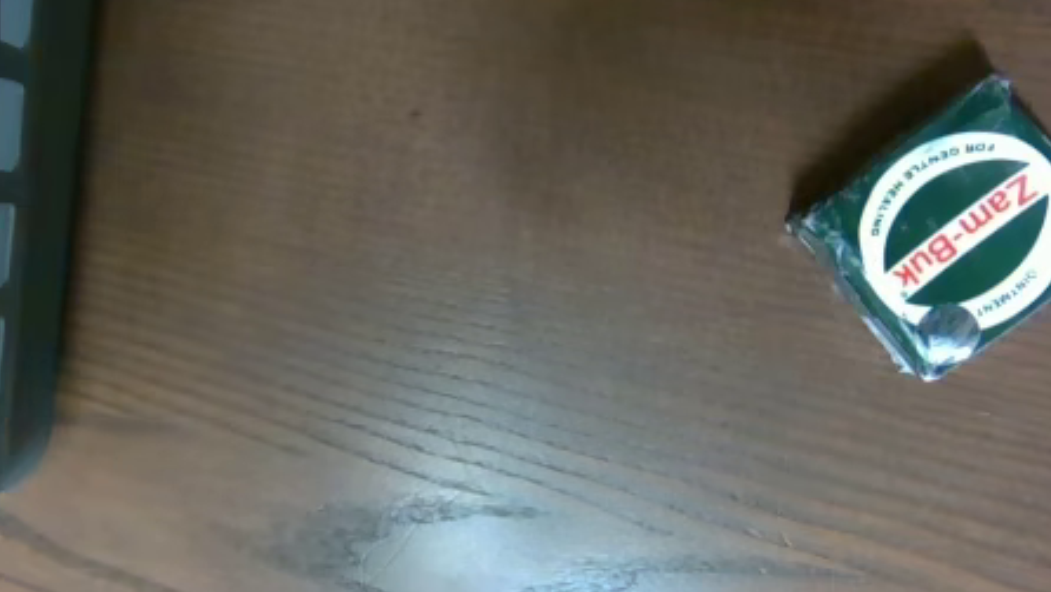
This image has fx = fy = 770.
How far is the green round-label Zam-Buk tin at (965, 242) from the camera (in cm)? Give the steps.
Real size ≈ 6.0 cm
Edge pixels: (898, 148), (1020, 319)
Size in pixels = √((1020 - 898)² + (319 - 148)²) = 210 px
Distance from the camera = focal length · real size / size in pixels = 770 · 6.0 / 210 = 22.0 cm
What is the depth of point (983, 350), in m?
0.24
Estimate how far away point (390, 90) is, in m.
0.26
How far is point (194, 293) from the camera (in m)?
0.28
